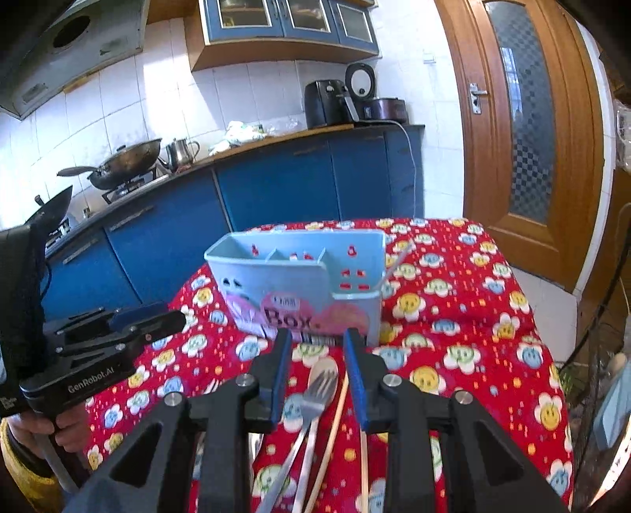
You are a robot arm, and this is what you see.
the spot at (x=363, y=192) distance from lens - 1.074 m
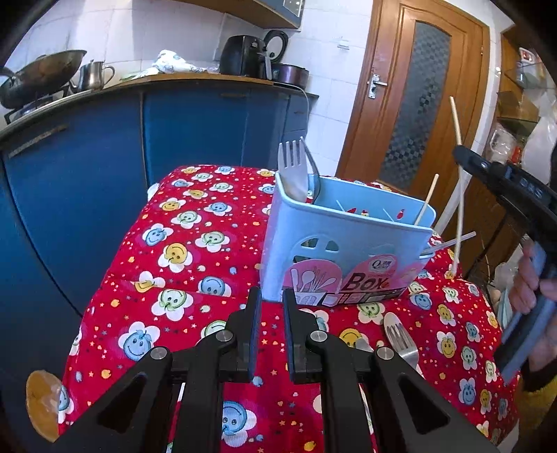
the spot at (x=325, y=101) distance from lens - 1.241 m
